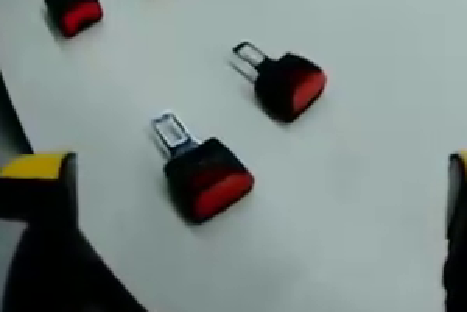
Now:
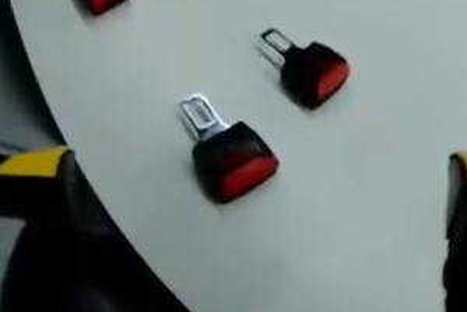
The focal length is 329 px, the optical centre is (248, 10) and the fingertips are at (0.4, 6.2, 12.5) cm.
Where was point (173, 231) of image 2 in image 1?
[149, 252]
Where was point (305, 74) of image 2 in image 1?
[280, 86]
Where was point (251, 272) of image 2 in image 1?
[232, 291]
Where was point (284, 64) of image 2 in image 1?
[257, 77]
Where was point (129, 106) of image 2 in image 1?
[102, 126]
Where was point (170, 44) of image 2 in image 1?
[142, 62]
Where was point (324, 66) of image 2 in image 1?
[299, 77]
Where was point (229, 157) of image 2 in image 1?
[202, 175]
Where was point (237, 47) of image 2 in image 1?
[209, 63]
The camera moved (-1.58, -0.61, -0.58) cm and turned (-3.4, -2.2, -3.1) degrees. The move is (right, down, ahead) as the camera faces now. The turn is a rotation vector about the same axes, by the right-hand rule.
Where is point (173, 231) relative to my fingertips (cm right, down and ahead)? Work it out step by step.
Match in image 1: (149, 252)
Lens distortion: too large to triangulate
Depth by eye ≈ 18.8 cm
Right of the camera ≈ -5.2 cm
Down from the camera ≈ 15.4 cm
Offset = (right, down, depth) - fingertips = (-5.2, 15.4, 18.8) - (0.4, 6.2, 12.5) = (-5.6, 9.2, 6.3) cm
Between the fingers? no
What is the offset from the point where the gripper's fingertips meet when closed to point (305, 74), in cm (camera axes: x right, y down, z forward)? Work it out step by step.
Match in image 1: (280, 86)
Lens distortion: too large to triangulate
Depth by eye ≈ 27.0 cm
Right of the camera ≈ 4.9 cm
Down from the camera ≈ 5.3 cm
Offset = (right, down, depth) - fingertips = (4.9, 5.3, 27.0) - (0.4, 6.2, 12.5) = (4.5, -0.9, 14.5) cm
Between the fingers? no
